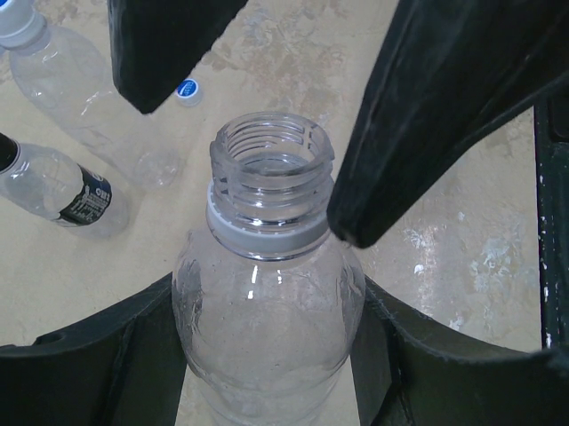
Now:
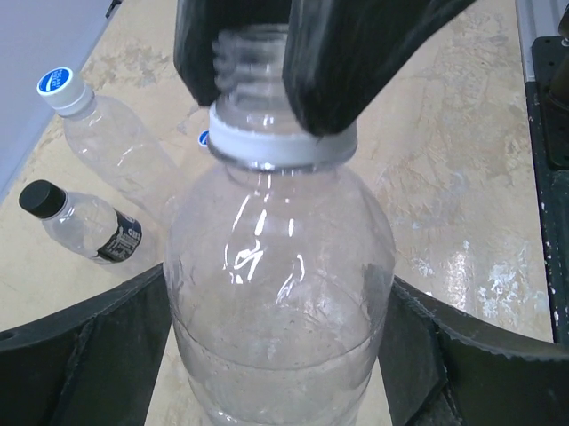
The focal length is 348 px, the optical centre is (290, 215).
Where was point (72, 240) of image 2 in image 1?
[28, 200]
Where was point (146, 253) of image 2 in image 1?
[117, 215]
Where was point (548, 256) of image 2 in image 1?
[543, 231]
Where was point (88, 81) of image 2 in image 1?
[44, 13]
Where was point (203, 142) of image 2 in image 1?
[181, 94]
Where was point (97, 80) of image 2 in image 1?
[55, 13]
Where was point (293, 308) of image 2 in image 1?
moved
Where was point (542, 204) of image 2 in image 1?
[541, 177]
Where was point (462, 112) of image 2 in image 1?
hidden
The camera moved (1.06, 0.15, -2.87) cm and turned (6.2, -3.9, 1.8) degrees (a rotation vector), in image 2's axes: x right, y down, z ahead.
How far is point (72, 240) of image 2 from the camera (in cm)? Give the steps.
Same point in image 1: (28, 200)
Lens distortion: small
Without the rotation = (28, 200) rotated by (-6.2, 3.9, -1.8) degrees = (63, 245)
Shift in x = 63 - 72 = -9 px, too small to triangulate
Depth by eye ≈ 31.6 cm
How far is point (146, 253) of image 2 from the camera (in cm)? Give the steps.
Same point in image 1: (117, 215)
Lens distortion: small
Without the rotation = (117, 215) rotated by (-6.2, 3.9, -1.8) degrees = (145, 257)
Shift in y = 257 - 253 = 4 px, too small to triangulate
Depth by eye ≈ 39.3 cm
